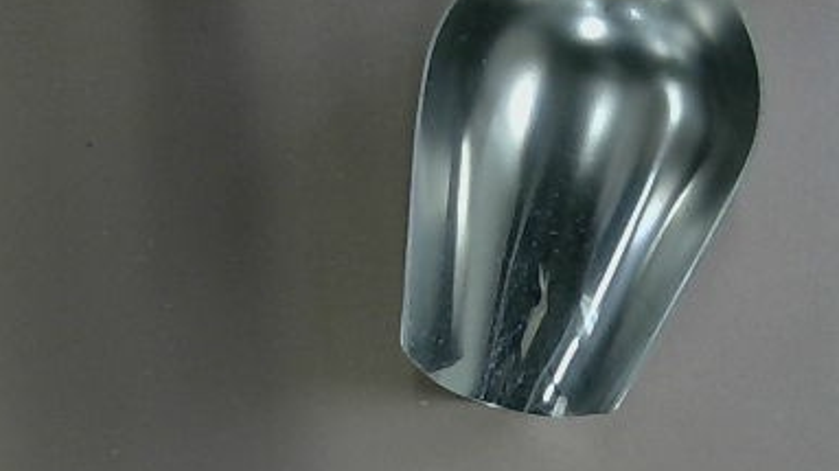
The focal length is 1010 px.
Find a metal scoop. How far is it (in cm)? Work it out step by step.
Pixel: (592, 93)
Edges: (423, 91), (757, 115)
Size in the image = sqrt((757 - 423)^2 + (115 - 91)^2) = 335 px
Actual size: about 9.5 cm
Distance = focal length * actual size / size in the image = 1010 * 9.5 / 335 = 28.6 cm
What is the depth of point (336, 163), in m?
0.32
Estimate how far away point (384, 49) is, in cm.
32.1
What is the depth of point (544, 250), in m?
0.31
